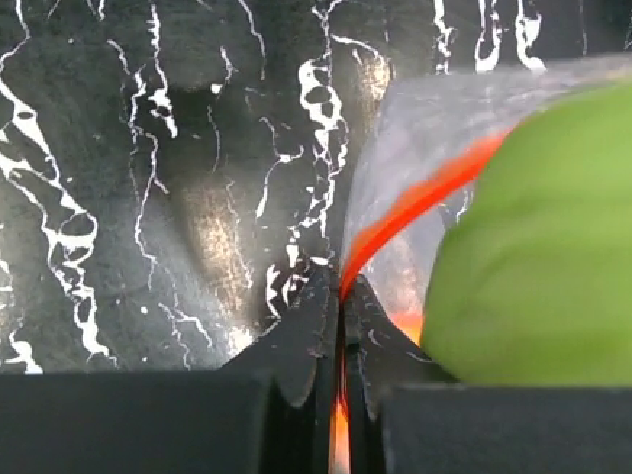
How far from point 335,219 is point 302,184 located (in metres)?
0.033

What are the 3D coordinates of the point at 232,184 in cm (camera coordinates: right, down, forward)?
(-4.9, -3.1, 33.5)

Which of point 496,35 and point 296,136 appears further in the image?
point 496,35

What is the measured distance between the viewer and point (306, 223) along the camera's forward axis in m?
0.358

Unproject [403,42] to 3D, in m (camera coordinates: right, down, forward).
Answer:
(0.057, -0.125, 0.356)

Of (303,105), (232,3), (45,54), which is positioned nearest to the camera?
(45,54)

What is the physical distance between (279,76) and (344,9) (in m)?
0.059

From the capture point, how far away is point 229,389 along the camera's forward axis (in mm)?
42

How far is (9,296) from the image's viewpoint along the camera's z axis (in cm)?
30.4

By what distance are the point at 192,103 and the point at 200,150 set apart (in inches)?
1.03

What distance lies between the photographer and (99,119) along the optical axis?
30.1 cm

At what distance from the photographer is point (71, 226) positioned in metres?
0.308

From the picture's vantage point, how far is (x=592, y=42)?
0.415 m

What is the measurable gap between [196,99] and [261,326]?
14.4cm

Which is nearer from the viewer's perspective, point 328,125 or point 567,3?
point 328,125

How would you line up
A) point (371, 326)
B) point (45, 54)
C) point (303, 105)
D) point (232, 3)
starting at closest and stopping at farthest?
point (371, 326) → point (45, 54) → point (232, 3) → point (303, 105)

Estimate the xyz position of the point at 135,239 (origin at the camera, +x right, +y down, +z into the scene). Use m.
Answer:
(-0.100, 0.001, 0.322)

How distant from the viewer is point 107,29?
293 mm

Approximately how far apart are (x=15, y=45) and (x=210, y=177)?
11.6 cm

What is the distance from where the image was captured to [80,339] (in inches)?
12.69

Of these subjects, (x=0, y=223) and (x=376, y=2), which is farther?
(x=376, y=2)

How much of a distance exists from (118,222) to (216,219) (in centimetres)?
5.4

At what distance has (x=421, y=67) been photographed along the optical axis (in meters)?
0.364
